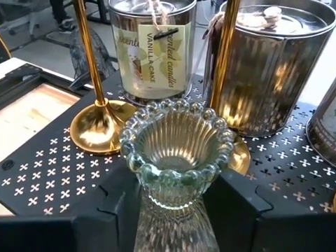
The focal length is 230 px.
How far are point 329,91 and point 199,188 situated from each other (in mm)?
157

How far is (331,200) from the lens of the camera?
6.25 inches

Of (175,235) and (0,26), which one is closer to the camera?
(175,235)

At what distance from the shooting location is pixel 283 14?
17.1 centimetres

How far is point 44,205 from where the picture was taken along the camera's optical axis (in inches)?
6.02

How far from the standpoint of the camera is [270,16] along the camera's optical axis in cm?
16.5

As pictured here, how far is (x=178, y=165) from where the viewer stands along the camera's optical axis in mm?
91

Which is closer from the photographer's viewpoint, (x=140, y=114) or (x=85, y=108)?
(x=140, y=114)

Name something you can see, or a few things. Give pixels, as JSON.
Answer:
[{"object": "glass holder", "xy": [168, 200]}]

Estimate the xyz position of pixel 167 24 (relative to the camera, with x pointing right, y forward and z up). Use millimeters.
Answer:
(-1, 167, 75)

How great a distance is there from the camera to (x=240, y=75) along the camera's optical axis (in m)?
0.164

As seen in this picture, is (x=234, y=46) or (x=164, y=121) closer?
(x=164, y=121)

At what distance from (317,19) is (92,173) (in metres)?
0.198

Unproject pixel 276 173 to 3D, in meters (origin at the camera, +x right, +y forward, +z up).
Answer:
(0.081, 0.175, -0.036)

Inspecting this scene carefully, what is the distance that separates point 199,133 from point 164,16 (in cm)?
11.6

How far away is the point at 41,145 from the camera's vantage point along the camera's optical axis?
0.193m

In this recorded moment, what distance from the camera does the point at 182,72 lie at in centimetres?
17.9

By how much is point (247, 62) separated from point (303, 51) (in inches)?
1.33
